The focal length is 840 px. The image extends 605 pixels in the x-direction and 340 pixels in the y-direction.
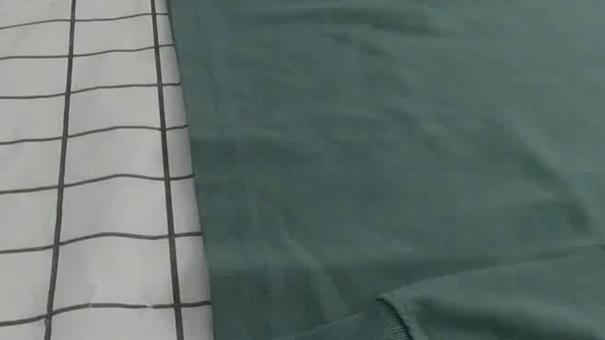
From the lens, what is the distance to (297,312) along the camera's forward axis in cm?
29.8

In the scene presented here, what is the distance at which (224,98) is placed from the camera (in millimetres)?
412

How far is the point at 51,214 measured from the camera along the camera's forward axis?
0.338m

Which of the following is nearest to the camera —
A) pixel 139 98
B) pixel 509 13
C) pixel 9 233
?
pixel 9 233

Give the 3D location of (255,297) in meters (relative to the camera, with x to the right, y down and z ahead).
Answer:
(-0.017, 0.046, 0.303)

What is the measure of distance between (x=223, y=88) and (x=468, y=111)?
117mm

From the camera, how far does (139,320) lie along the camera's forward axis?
29.1 centimetres

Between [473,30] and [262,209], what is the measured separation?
0.605ft

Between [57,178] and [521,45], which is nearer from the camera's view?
[57,178]

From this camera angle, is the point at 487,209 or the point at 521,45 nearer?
the point at 487,209

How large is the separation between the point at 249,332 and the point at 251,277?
0.091ft

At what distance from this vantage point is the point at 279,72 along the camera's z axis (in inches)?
16.93

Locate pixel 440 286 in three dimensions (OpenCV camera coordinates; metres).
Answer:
(0.050, 0.043, 0.312)

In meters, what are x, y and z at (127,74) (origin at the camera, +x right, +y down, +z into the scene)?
(-0.090, -0.050, 0.429)

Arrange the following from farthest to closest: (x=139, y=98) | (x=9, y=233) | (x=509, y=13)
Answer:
1. (x=509, y=13)
2. (x=139, y=98)
3. (x=9, y=233)

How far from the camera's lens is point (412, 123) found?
1.302ft

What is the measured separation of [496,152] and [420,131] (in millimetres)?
34

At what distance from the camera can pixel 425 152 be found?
0.379 m

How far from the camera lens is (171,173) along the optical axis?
0.362 metres

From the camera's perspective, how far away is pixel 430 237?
0.333m

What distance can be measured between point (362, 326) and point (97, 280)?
99 millimetres

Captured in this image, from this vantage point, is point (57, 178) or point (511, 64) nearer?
point (57, 178)

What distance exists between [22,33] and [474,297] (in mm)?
294
